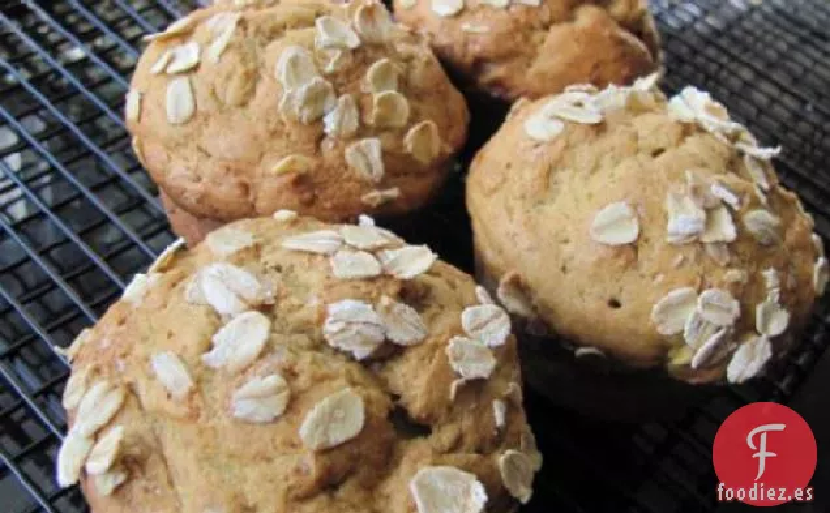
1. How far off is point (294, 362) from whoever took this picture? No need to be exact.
25 cm
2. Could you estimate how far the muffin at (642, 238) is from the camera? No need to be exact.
28 cm
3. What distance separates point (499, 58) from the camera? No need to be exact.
33 cm
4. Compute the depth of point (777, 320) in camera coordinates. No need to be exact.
28 cm
